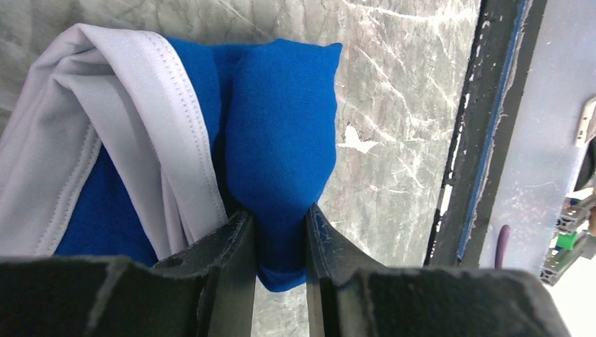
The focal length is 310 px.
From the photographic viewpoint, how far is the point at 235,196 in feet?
0.391

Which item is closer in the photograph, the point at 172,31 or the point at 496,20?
the point at 172,31

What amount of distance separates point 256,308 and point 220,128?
0.117 m

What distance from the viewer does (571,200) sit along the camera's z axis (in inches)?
26.33

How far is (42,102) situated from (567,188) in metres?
0.797

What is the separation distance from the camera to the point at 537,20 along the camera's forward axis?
12.15 inches

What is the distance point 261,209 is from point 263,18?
0.278 feet

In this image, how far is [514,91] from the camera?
0.318m

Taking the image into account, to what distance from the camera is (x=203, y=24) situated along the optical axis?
0.123 m

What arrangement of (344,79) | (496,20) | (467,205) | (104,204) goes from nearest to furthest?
(104,204) < (344,79) < (496,20) < (467,205)

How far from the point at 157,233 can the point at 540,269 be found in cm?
78.9

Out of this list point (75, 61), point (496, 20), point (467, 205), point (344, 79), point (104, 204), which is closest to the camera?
point (75, 61)

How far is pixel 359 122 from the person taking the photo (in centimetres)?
19.3

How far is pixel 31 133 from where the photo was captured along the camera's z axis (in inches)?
3.52

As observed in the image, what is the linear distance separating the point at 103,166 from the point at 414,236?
24.6cm

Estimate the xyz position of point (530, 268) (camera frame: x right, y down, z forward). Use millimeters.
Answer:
(435, 187, 576)

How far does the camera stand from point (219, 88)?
0.109 metres

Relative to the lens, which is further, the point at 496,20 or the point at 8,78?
the point at 496,20

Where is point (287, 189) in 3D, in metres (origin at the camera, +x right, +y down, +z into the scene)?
(-0.004, 0.008, 0.115)

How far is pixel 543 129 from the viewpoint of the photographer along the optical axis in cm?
41.4

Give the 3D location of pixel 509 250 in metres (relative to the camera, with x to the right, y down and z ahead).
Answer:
(0.311, 0.121, 0.455)

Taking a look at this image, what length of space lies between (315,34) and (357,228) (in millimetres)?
131
